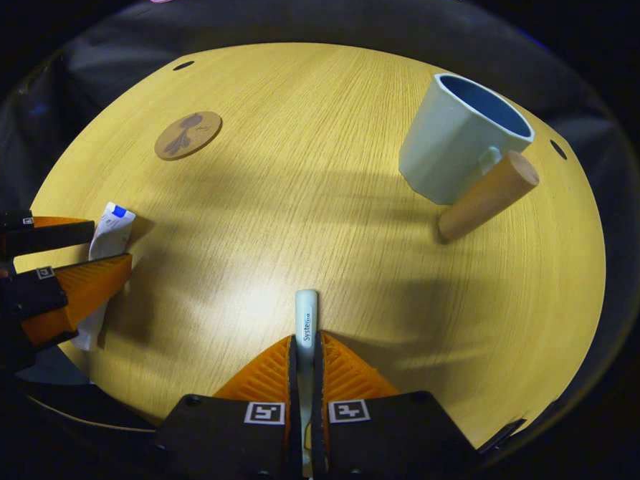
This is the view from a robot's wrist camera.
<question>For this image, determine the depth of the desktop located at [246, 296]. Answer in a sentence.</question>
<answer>The desktop located at [246, 296] sits about 14.7 centimeters away.</answer>
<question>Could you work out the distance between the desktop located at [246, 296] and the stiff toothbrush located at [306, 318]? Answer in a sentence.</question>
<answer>My estimate is 4.5 centimeters.</answer>
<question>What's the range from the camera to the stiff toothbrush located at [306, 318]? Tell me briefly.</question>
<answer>Roughly 13.4 centimeters from the viewpoint.</answer>
